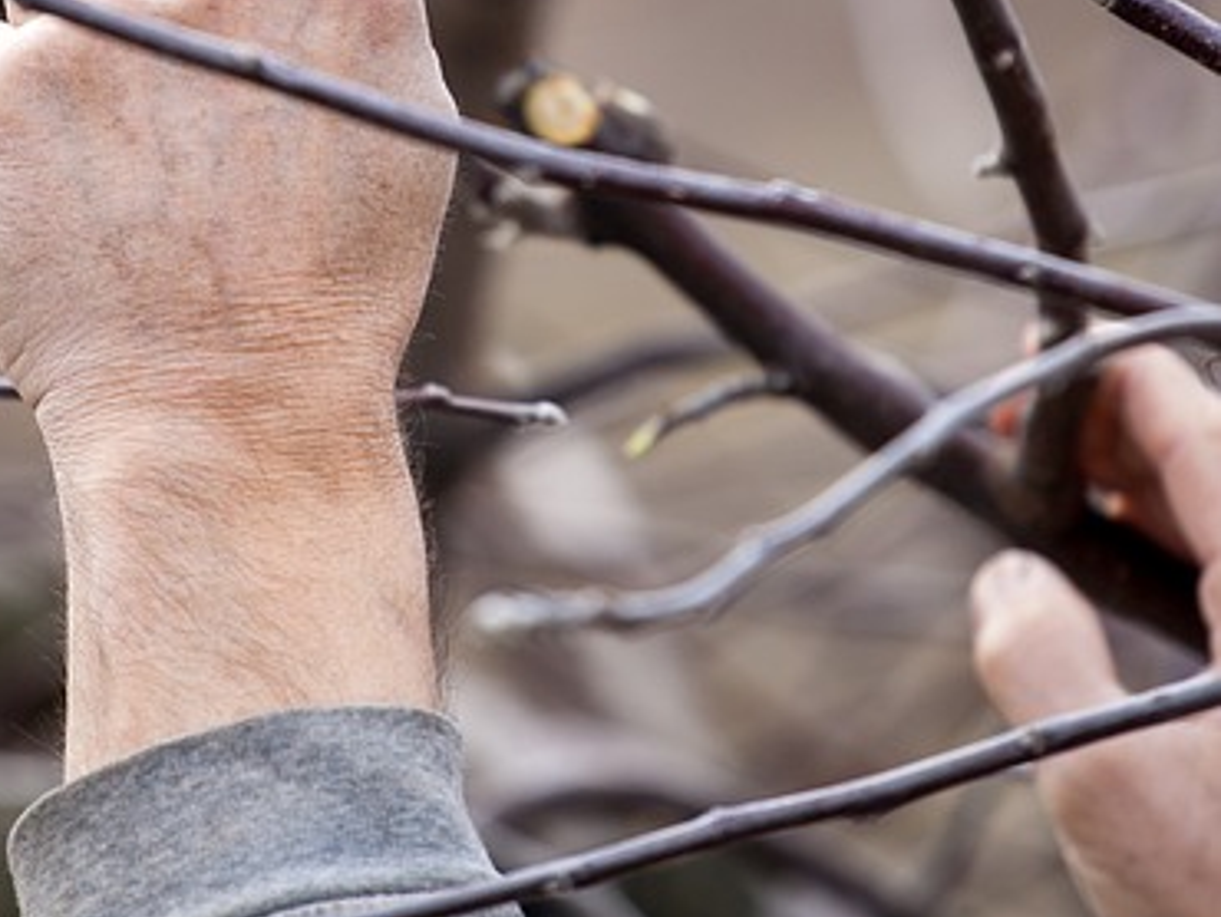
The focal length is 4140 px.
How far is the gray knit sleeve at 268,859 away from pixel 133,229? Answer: Around 11.2 cm.
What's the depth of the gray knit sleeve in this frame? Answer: Around 70.4 cm.
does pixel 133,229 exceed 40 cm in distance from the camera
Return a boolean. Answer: True
